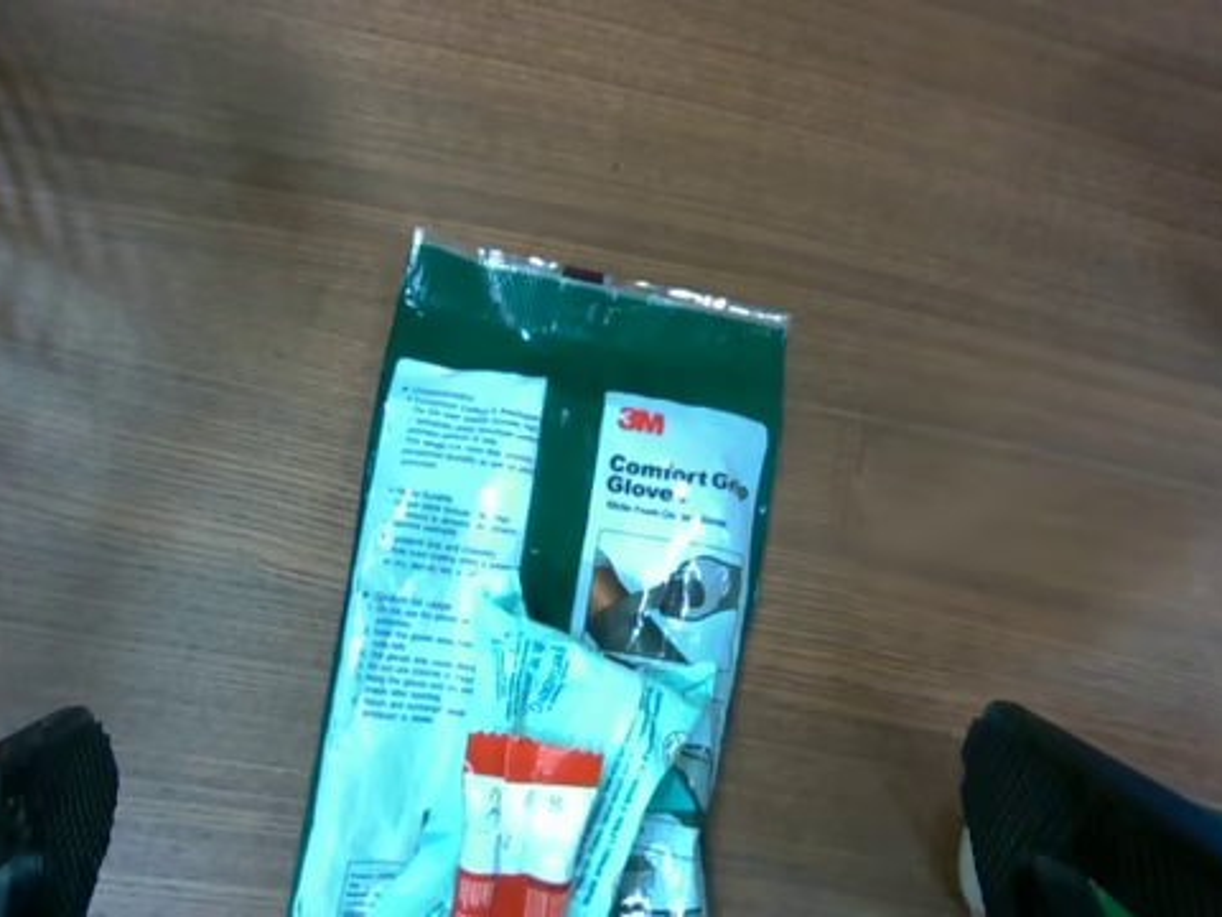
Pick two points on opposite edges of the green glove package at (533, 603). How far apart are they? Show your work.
True size ≈ 12.6 cm
Edge pixels: (353, 573), (742, 639)
Size in the image = √((742 − 353)² + (639 − 573)²) = 395 px
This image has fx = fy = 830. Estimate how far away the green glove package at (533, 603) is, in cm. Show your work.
Depth = focal length × true size ÷ size in the image = 830 × 12.6 ÷ 395 = 26.5 cm
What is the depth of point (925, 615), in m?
0.295
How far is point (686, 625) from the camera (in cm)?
26.4
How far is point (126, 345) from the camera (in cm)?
27.1
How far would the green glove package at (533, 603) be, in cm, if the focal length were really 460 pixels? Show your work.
Depth = focal length × true size ÷ size in the image = 460 × 12.6 ÷ 395 = 14.7 cm
